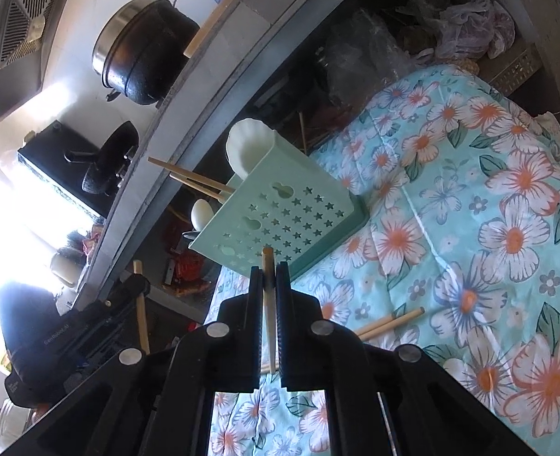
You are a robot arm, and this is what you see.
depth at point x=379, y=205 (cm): 30.3
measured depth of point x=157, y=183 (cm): 53.9
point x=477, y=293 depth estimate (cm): 17.1
